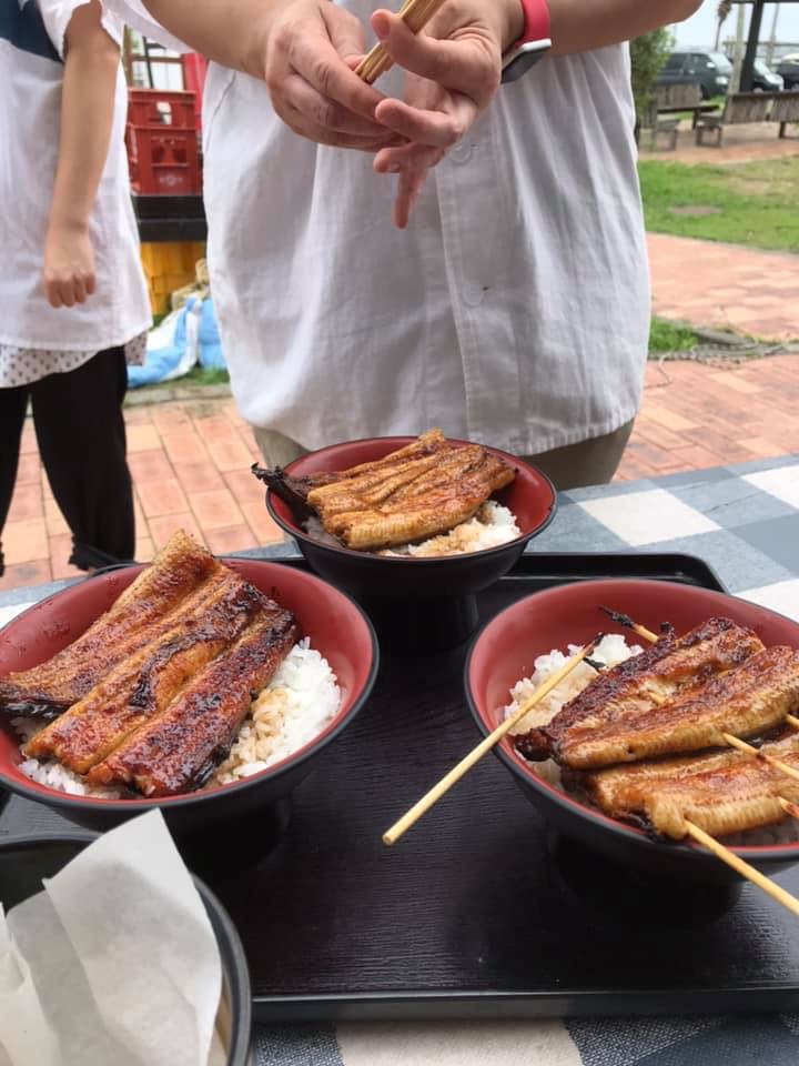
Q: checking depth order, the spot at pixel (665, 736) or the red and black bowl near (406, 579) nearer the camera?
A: The spot at pixel (665, 736)
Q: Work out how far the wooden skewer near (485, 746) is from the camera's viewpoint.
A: Around 523 mm
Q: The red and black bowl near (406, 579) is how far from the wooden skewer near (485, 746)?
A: Around 144 mm
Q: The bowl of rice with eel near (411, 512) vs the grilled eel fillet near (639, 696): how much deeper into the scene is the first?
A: Around 125 mm
